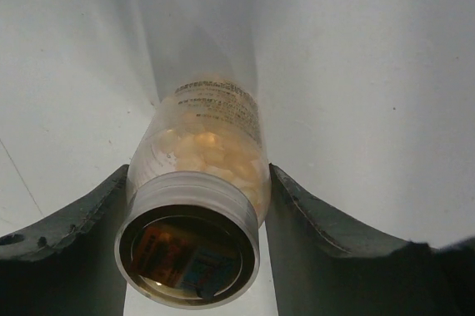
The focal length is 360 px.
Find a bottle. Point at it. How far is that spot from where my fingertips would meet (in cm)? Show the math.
Where the fingertips would meet: at (200, 174), depth ≈ 14.9 cm
Bottle: at (197, 187), depth ≈ 10.5 cm
Forward = object depth - fingertip depth = 10.5 - 14.9 = -4.4 cm
Right of the fingertips ≈ -0.1 cm
Down from the fingertips ≈ -0.1 cm
Total distance = sqrt(forward^2 + right^2 + down^2) = sqrt((-4.4)^2 + (-0.1)^2 + (-0.1)^2) = 4.4 cm
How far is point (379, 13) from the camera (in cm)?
16.5
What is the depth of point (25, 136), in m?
0.197
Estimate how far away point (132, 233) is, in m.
0.104
